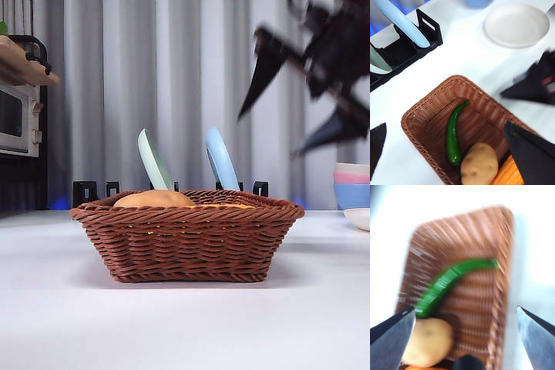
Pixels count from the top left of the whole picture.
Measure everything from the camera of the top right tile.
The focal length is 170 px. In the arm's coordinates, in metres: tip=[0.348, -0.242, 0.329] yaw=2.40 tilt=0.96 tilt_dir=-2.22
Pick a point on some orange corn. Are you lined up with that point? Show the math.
Orange corn: at (509, 174)
Spot straight below the gripper: (464, 177)
Error right in the image ≈ 0.082 m
Error up in the image ≈ 0.003 m
Image right, in the arm's axes = (cos(yaw), sin(yaw)) = (cos(2.40), sin(2.40)) = (-0.737, 0.675)
Image up, in the arm's axes = (-sin(yaw), cos(yaw)) = (-0.675, -0.737)
Move = error right * image right + error up * image up = 0.082 * (-0.737, 0.675) + 0.003 * (-0.675, -0.737) = (-0.062, 0.053) m
New position = tip + move = (0.348, -0.242) + (-0.062, 0.053) = (0.286, -0.189) m
Length of the move = sqrt((-0.062)^2 + 0.053^2) = 0.082 m
Lined up (within 0.02 m)? 0.082 >= 0.02, so no
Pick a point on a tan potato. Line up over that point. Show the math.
Tan potato: at (478, 165)
Spot straight below the gripper: (464, 177)
Error right in the image ≈ 0.029 m
Error up in the image ≈ 0.019 m
Image right, in the arm's axes = (cos(yaw), sin(yaw)) = (cos(2.40), sin(2.40)) = (-0.737, 0.675)
Image up, in the arm's axes = (-sin(yaw), cos(yaw)) = (-0.675, -0.737)
Move = error right * image right + error up * image up = 0.029 * (-0.737, 0.675) + 0.019 * (-0.675, -0.737) = (-0.034, 0.006) m
New position = tip + move = (0.348, -0.242) + (-0.034, 0.006) = (0.314, -0.236) m
Length of the move = sqrt((-0.034)^2 + 0.006^2) = 0.035 m
Lined up already (within 0.02 m)? 0.035 >= 0.02, so no
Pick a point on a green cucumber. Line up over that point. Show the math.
Green cucumber: at (452, 135)
Spot straight below the gripper: (464, 177)
Error right in the image ≈ -0.020 m
Error up in the image ≈ 0.089 m
Image right, in the arm's axes = (cos(yaw), sin(yaw)) = (cos(2.40), sin(2.40)) = (-0.737, 0.675)
Image up, in the arm's axes = (-sin(yaw), cos(yaw)) = (-0.675, -0.737)
Move = error right * image right + error up * image up = -0.020 * (-0.737, 0.675) + 0.089 * (-0.675, -0.737) = (-0.045, -0.079) m
New position = tip + move = (0.348, -0.242) + (-0.045, -0.079) = (0.303, -0.321) m
Length of the move = sqrt((-0.045)^2 + (-0.079)^2) = 0.091 m
Lined up already (within 0.02 m)? 0.091 >= 0.02, so no
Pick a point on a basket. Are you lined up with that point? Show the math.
Basket: at (410, 131)
Spot straight below the gripper: (464, 177)
Error right in the image ≈ -0.112 m
Error up in the image ≈ 0.096 m
Image right, in the arm's axes = (cos(yaw), sin(yaw)) = (cos(2.40), sin(2.40)) = (-0.737, 0.675)
Image up, in the arm's axes = (-sin(yaw), cos(yaw)) = (-0.675, -0.737)
Move = error right * image right + error up * image up = -0.112 * (-0.737, 0.675) + 0.096 * (-0.675, -0.737) = (0.018, -0.146) m
New position = tip + move = (0.348, -0.242) + (0.018, -0.146) = (0.366, -0.388) m
Length of the move = sqrt(0.018^2 + (-0.146)^2) = 0.147 m
Lined up (within 0.02 m)? 0.147 >= 0.02, so no
